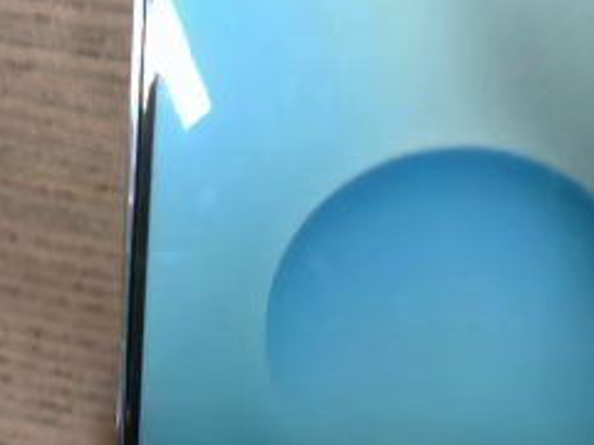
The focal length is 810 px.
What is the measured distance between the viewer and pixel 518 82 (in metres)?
0.08

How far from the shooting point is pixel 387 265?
82 millimetres

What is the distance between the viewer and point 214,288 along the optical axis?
8.5cm

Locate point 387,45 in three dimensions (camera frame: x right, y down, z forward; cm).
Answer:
(0.9, -1.7, 7.8)

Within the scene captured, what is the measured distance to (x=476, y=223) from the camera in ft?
0.26

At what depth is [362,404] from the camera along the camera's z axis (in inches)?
3.33

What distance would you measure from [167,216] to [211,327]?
12 mm

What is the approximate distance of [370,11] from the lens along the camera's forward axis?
7.8 centimetres

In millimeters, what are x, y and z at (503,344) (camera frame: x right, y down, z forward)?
(22, 13, 81)

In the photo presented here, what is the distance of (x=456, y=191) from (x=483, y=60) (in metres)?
0.01

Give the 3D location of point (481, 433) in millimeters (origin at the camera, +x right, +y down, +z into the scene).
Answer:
(20, 23, 83)

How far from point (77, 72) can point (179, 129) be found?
0.051 feet

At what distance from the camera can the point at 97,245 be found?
0.09 metres

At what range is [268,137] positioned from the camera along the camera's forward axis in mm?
81

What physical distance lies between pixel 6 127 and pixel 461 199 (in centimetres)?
5.0

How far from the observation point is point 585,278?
0.08m

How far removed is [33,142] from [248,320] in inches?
1.21

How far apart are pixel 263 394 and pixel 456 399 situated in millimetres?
20
